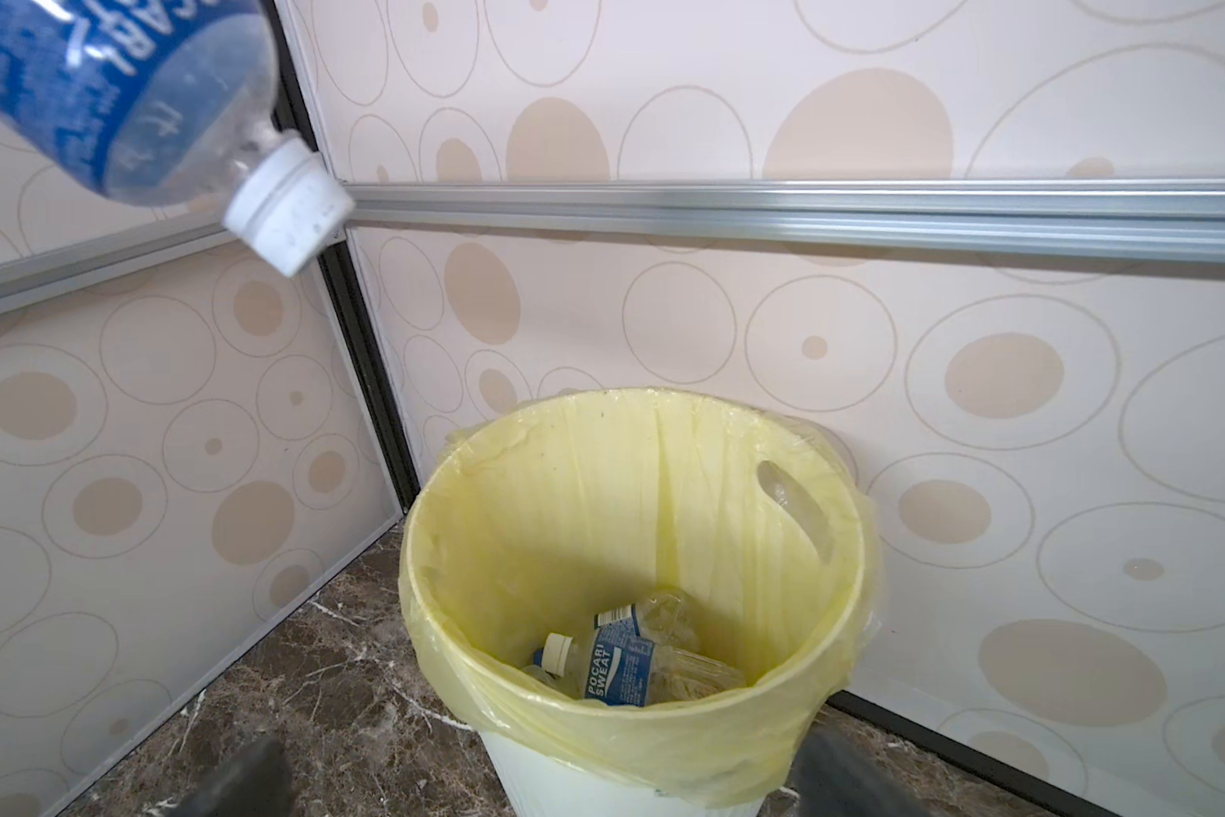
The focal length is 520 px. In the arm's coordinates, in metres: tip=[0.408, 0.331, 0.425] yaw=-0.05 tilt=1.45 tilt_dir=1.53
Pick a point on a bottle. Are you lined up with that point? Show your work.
Bottle: pixel (135, 86)
Spot straight below the gripper: below the image
Gap right in the image ≈ -0.077 m
Gap up in the image ≈ 0.089 m
Image right, in the arm's axes = (cos(yaw), sin(yaw)) = (cos(-0.05), sin(-0.05)) = (0.999, -0.050)
Image up, in the arm's axes = (-sin(yaw), cos(yaw)) = (0.050, 0.999)
Move = gap right × image right + gap up × image up = -0.077 × (0.999, -0.050) + 0.089 × (0.050, 0.999) = (-0.072, 0.093) m
New position = tip + move = (0.408, 0.331) + (-0.072, 0.093) = (0.336, 0.424) m
Distance to move = √((-0.072)² + 0.093²) = 0.118 m
Lined up (within 0.02 m)? 0.118 ≥ 0.02, so no
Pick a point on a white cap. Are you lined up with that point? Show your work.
White cap: pixel (291, 206)
Spot straight below the gripper: below the image
Gap right in the image ≈ -0.058 m
Gap up in the image ≈ 0.106 m
Image right, in the arm's axes = (cos(yaw), sin(yaw)) = (cos(-0.05), sin(-0.05)) = (0.999, -0.050)
Image up, in the arm's axes = (-sin(yaw), cos(yaw)) = (0.050, 0.999)
Move = gap right × image right + gap up × image up = -0.058 × (0.999, -0.050) + 0.106 × (0.050, 0.999) = (-0.053, 0.109) m
New position = tip + move = (0.408, 0.331) + (-0.053, 0.109) = (0.355, 0.440) m
Distance to move = √((-0.053)² + 0.109²) = 0.121 m
Lined up (within 0.02 m)? 0.121 ≥ 0.02, so no
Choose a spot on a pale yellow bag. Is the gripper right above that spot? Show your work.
Pale yellow bag: pixel (603, 495)
Spot straight below the gripper: below the image
Gap right in the image ≈ 0.040 m
Gap up in the image ≈ 0.322 m
Image right, in the arm's axes = (cos(yaw), sin(yaw)) = (cos(-0.05), sin(-0.05)) = (0.999, -0.050)
Image up, in the arm's axes = (-sin(yaw), cos(yaw)) = (0.050, 0.999)
Move = gap right × image right + gap up × image up = 0.040 × (0.999, -0.050) + 0.322 × (0.050, 0.999) = (0.056, 0.320) m
New position = tip + move = (0.408, 0.331) + (0.056, 0.320) = (0.464, 0.651) m
Distance to move = √(0.056² + 0.320²) = 0.325 m
Lined up (within 0.02 m)? 0.325 ≥ 0.02, so no
